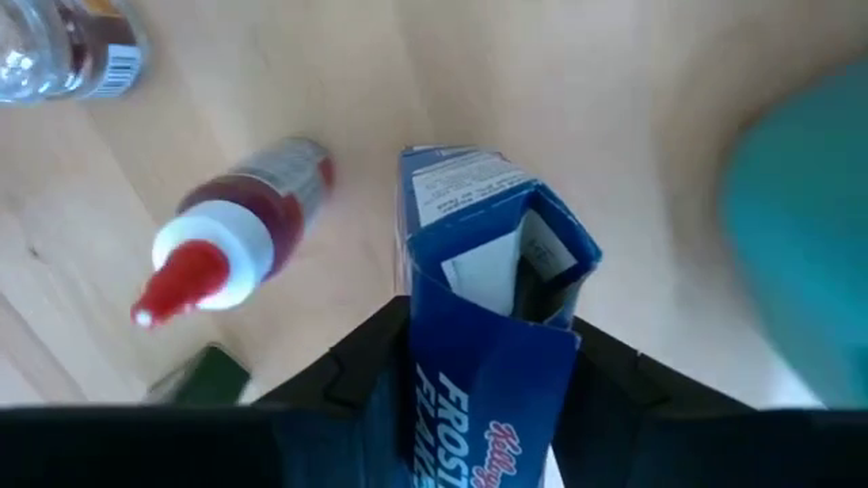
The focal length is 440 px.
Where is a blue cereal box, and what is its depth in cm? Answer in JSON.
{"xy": [498, 248], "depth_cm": 7.8}
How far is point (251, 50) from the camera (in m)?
0.18
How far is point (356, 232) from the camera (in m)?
0.21
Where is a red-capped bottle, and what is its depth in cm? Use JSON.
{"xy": [224, 244], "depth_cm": 11.2}
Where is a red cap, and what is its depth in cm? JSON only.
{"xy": [191, 277], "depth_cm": 10.6}
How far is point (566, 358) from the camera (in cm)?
6.9
